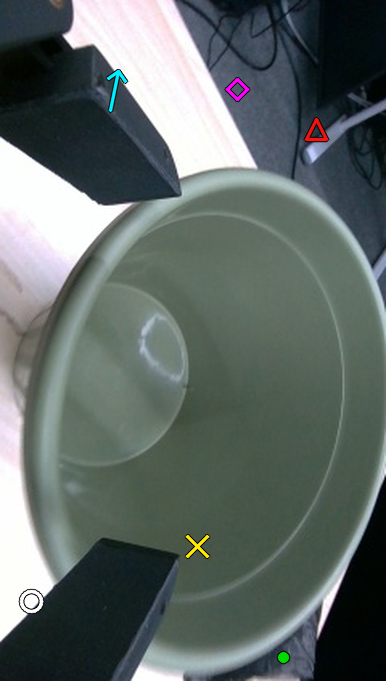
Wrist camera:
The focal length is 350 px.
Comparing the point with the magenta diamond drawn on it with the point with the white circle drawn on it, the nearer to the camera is the point with the white circle drawn on it.
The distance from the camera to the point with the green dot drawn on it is 466 mm.
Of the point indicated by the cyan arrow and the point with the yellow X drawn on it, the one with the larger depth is the point indicated by the cyan arrow.
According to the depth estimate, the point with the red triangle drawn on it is 1604 mm from the camera.
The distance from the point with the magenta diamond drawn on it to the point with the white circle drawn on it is 1588 mm.
